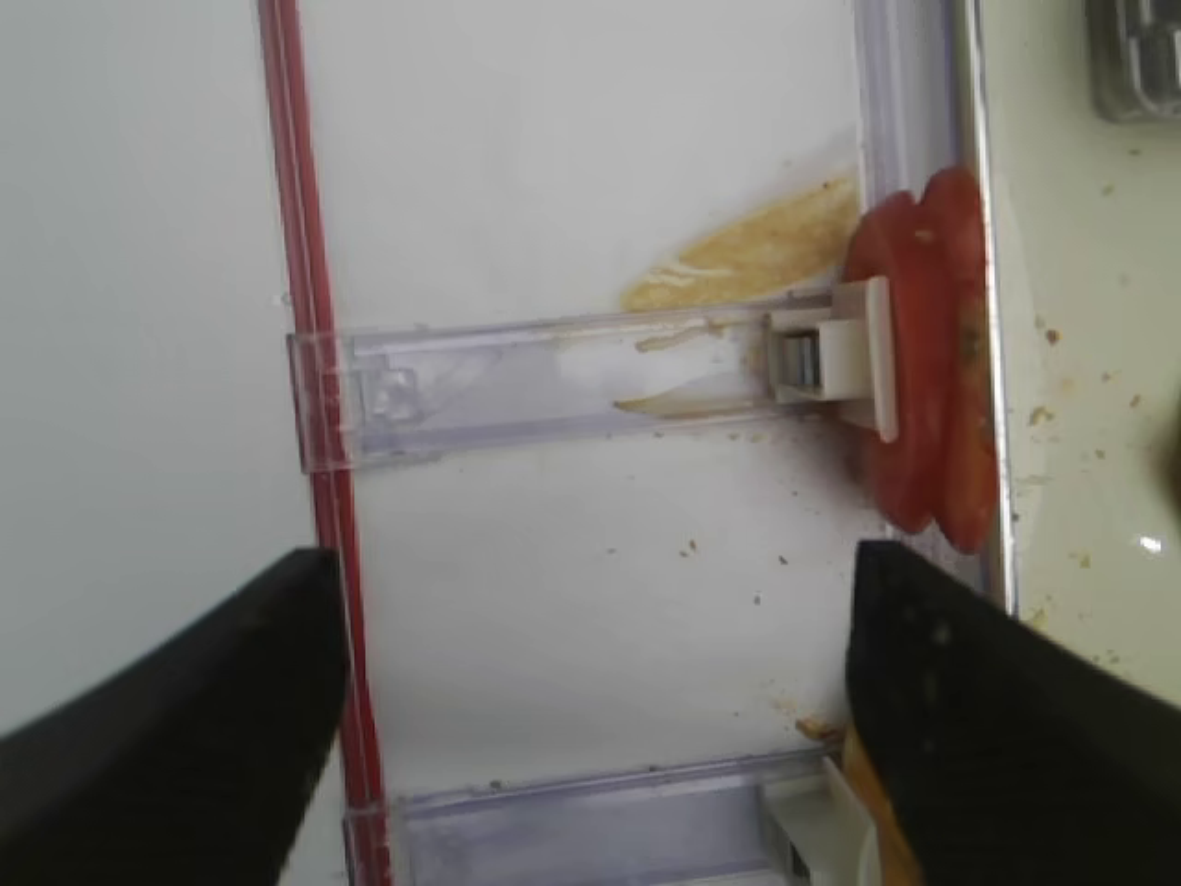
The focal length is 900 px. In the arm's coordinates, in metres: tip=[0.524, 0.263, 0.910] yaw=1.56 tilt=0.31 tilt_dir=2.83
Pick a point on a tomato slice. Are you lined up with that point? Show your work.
Tomato slice: pixel (895, 248)
Going straight down, the gripper lands at: (546, 457)
Offset right in the image: about 0.081 m
Offset up in the image: about 0.056 m
Image right, in the arm's axes = (cos(yaw), sin(yaw)) = (cos(1.56), sin(1.56)) = (0.011, 1.000)
Image up, in the arm's axes = (-sin(yaw), cos(yaw)) = (-1.000, 0.011)
Move = offset right * image right + offset up * image up = 0.081 * (0.011, 1.000) + 0.056 * (-1.000, 0.011) = (-0.055, 0.082) m
Target = tip + move = (0.524, 0.263) + (-0.055, 0.082) = (0.469, 0.345) m
Length of the move = sqrt((-0.055)^2 + 0.082^2) = 0.099 m
Lined up (within 0.02 m)? 0.099 >= 0.02, so no
